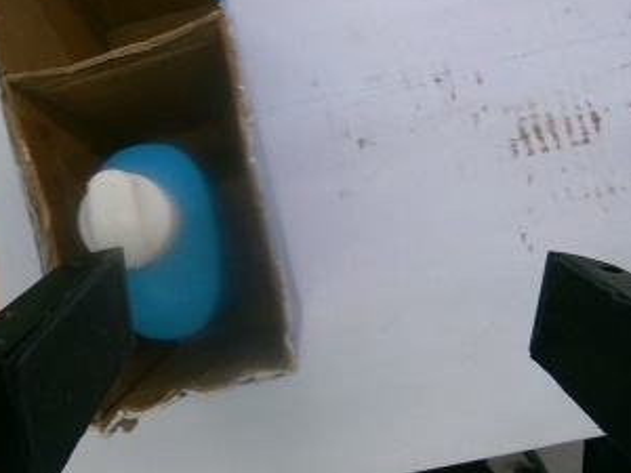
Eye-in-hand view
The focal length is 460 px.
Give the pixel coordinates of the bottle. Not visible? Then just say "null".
(173, 247)

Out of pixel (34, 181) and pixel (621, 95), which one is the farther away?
Pixel (621, 95).

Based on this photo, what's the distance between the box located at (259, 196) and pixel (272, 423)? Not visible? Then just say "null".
23.1 centimetres.

